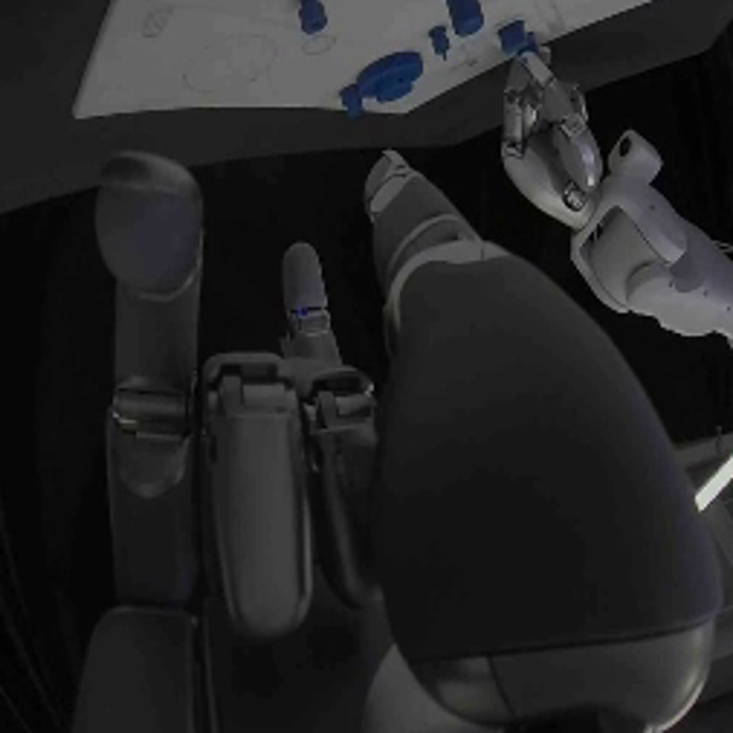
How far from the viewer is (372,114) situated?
0.431 meters

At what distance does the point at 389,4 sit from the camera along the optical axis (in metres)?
0.188

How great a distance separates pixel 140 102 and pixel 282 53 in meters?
0.096

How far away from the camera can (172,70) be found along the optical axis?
18.8 cm

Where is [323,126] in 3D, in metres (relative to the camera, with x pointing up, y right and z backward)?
(0.217, -0.052, -0.407)

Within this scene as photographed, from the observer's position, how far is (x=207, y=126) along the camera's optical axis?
0.288 metres

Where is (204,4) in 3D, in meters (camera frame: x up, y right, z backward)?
(0.120, -0.072, -0.129)

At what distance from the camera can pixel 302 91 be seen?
0.290 metres

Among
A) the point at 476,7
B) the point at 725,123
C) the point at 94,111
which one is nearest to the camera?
the point at 476,7

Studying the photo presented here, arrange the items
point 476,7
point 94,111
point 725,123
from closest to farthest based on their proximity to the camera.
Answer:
point 476,7 → point 94,111 → point 725,123

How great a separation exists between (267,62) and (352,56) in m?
0.069

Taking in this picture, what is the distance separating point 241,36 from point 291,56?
0.167 ft

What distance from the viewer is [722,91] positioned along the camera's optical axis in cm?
86.8

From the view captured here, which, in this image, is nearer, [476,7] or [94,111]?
[476,7]

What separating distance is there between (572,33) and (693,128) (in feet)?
4.147

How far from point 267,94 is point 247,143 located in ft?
0.343

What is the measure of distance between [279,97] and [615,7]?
0.320 m

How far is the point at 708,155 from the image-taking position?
1004mm

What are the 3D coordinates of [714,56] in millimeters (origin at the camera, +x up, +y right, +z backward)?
(846, 1204, -829)

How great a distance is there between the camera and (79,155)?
0.747 feet

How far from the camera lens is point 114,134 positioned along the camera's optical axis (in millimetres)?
228
